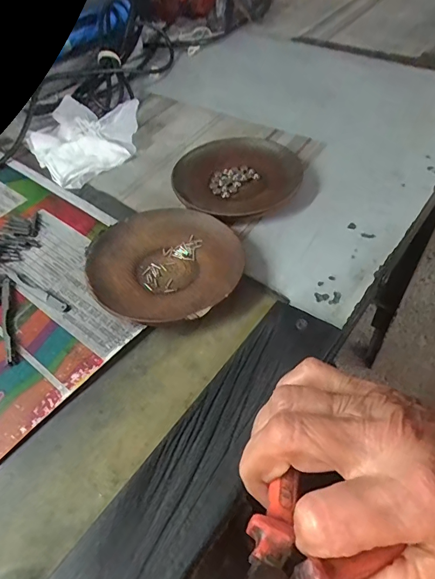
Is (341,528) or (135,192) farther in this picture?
(135,192)

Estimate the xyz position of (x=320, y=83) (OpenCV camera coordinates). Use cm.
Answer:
(12.6, -25.2, 50.7)

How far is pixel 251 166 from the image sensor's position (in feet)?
1.286

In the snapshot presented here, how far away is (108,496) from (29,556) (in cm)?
4.4

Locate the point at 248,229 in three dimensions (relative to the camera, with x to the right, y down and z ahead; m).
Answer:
(0.026, -0.051, 0.354)

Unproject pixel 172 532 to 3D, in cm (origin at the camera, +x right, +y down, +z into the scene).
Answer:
(-2.2, 12.0, 20.4)

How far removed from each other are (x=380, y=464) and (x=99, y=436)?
0.526 ft

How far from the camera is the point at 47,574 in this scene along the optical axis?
0.202 metres

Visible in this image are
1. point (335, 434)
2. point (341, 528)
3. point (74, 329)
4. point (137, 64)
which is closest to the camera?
point (341, 528)

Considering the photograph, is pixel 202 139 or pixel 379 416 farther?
pixel 202 139

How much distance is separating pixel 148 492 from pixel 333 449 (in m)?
0.106

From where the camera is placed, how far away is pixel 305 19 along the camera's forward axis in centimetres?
64.6

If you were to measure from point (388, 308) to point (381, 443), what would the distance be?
68.2 cm

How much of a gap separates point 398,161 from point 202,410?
1.012 feet

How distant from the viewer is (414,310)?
1.093 metres

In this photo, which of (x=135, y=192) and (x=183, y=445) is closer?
(x=183, y=445)

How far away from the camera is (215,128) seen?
45.8 cm

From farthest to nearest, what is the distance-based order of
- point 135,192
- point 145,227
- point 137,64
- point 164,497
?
point 137,64, point 135,192, point 145,227, point 164,497

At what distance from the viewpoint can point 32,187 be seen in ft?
1.340

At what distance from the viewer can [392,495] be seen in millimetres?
145

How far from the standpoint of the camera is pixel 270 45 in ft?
1.960

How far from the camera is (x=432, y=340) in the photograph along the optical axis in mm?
1017

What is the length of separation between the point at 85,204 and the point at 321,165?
0.227 metres
